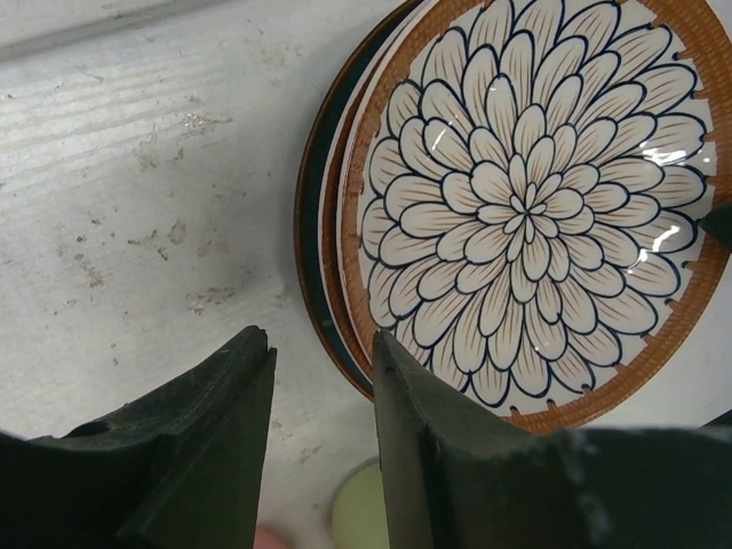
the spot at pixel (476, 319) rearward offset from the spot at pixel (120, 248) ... 1.6 inches
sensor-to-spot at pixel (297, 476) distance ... 10.1 inches
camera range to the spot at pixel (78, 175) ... 7.4 inches
